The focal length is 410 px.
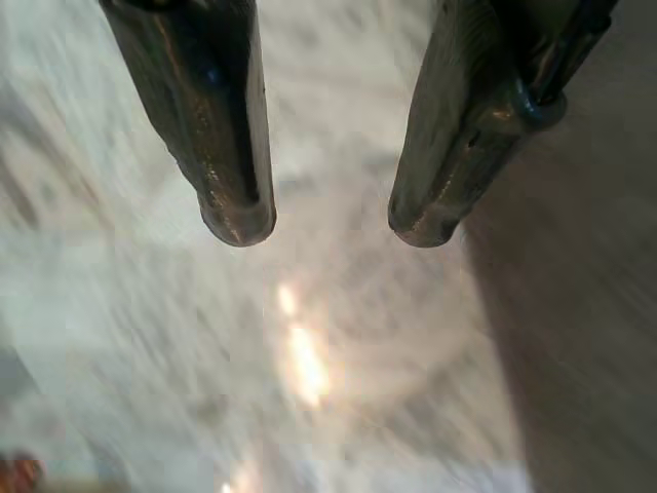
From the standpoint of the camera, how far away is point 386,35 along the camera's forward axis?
61.3 centimetres

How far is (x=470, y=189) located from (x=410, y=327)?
0.775 m

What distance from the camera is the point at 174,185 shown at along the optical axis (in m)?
0.817

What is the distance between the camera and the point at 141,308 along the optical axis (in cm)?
95.5

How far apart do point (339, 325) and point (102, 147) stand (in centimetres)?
61.2

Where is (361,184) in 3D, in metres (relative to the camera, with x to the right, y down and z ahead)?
(0.055, -0.108, 0.714)

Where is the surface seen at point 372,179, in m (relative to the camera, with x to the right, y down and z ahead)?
(0.072, -0.116, 0.707)

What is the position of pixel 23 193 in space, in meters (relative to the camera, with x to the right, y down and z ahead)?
(-0.702, -0.120, 0.913)

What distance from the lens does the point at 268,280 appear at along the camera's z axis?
842 millimetres

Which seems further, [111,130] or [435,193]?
[111,130]

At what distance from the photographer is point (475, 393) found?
83.8 cm

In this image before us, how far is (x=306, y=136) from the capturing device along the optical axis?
70.4 centimetres

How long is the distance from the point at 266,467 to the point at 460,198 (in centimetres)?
117.6

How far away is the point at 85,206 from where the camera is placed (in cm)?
88.5

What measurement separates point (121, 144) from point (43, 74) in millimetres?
207

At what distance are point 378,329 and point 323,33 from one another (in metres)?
0.553

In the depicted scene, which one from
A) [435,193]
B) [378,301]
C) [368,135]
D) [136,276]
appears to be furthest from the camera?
[136,276]

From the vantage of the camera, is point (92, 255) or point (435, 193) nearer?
point (435, 193)

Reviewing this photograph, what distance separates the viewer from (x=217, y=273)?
0.866 m

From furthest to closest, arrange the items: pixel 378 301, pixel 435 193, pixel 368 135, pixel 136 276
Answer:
pixel 136 276, pixel 378 301, pixel 368 135, pixel 435 193

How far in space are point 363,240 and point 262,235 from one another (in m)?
0.672

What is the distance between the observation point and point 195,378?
3.278ft

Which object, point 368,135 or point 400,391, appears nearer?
point 368,135
